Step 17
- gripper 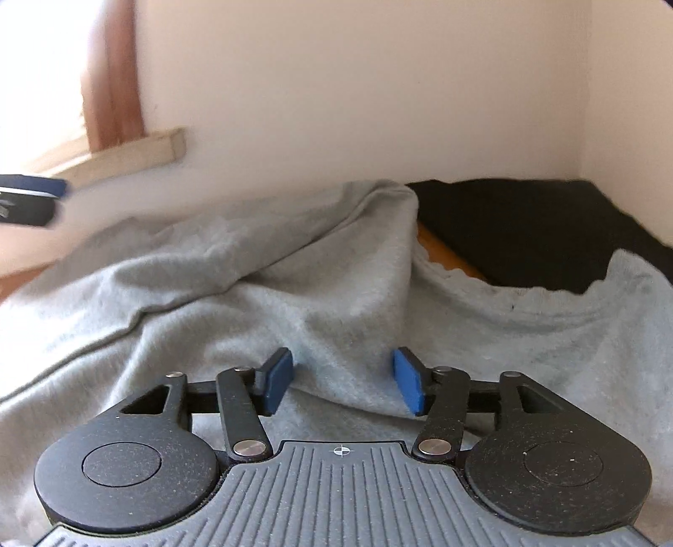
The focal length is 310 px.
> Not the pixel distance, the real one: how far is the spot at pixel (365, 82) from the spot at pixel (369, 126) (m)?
0.048 m.
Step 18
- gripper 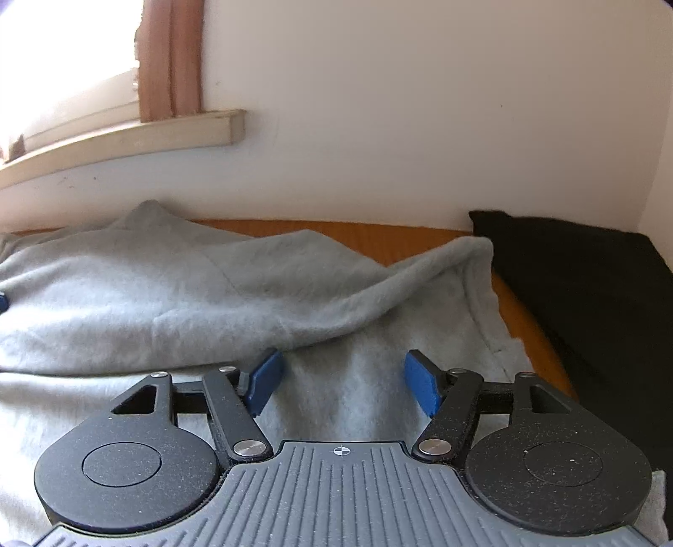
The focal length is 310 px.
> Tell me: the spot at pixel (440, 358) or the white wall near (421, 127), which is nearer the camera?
The spot at pixel (440, 358).
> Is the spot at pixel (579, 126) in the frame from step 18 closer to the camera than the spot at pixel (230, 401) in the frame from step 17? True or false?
False.
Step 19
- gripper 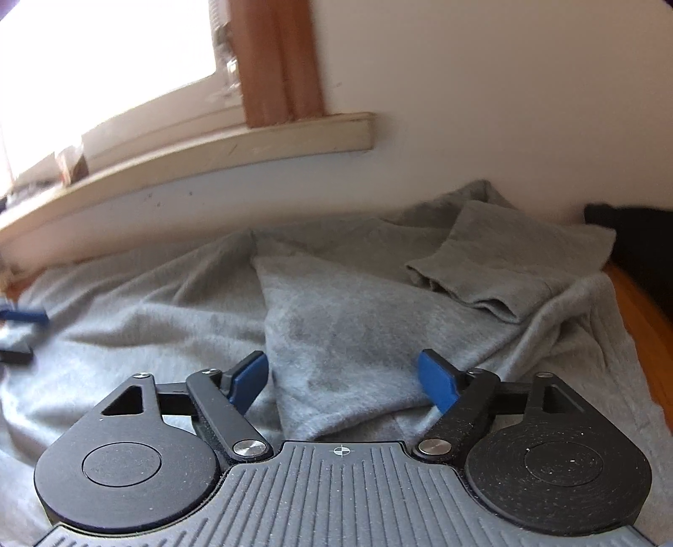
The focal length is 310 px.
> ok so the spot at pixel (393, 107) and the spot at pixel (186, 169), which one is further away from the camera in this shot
The spot at pixel (186, 169).
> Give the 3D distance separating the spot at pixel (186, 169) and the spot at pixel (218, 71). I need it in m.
0.129 m.
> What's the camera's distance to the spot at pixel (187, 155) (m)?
0.290 m.
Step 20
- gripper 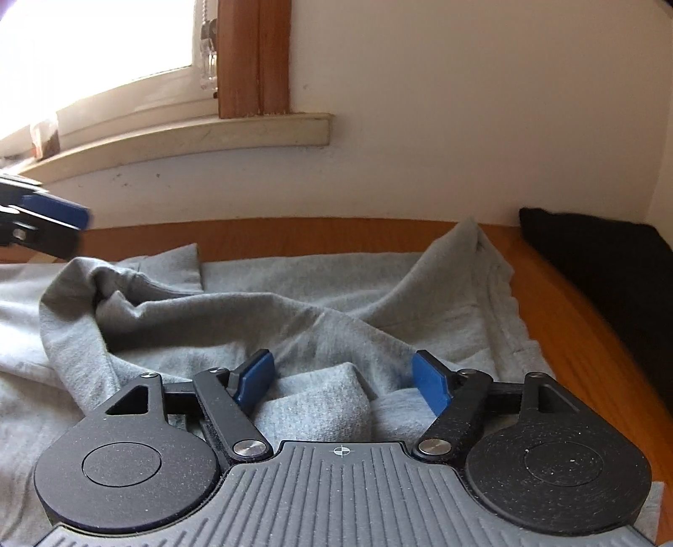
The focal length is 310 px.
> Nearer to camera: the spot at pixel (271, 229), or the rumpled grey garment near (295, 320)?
The rumpled grey garment near (295, 320).
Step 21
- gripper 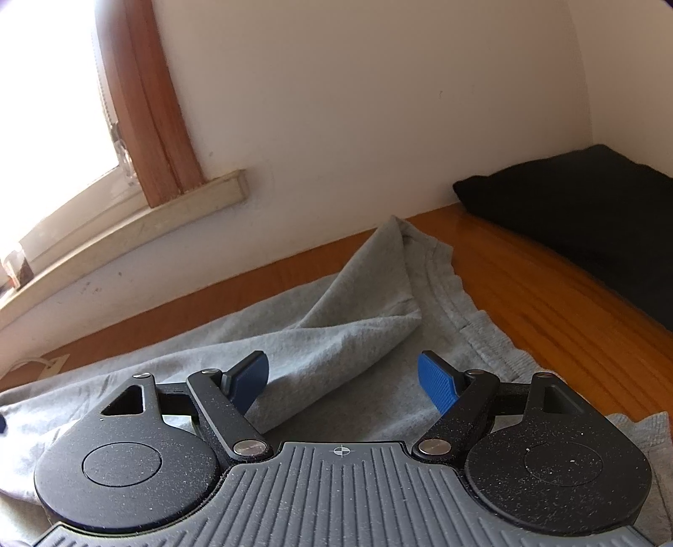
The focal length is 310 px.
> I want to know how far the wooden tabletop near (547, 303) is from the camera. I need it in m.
0.190 m.
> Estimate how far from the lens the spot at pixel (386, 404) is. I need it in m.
0.145 m.
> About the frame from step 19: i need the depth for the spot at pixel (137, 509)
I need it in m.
0.033 m.
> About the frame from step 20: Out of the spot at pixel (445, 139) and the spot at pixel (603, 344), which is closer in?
The spot at pixel (603, 344).
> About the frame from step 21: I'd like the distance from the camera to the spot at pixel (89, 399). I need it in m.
0.187 m.
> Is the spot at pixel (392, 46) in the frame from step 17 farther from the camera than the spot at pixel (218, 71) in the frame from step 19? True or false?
False.
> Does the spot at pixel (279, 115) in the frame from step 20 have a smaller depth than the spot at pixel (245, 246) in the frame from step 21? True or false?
True.
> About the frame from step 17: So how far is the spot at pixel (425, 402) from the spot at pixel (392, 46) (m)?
0.327 m.
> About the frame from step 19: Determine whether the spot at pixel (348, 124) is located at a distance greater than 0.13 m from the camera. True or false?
True.
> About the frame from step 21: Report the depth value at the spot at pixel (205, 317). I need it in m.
0.307 m.
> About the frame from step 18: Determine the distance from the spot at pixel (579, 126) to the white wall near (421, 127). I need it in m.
0.194 m.
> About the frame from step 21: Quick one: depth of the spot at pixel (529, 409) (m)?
0.067 m.
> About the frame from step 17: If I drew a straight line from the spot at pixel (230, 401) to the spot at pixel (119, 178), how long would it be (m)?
0.317 m.
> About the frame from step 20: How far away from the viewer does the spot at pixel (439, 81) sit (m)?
0.259 m.
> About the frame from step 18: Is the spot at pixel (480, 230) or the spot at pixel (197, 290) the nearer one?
The spot at pixel (197, 290).
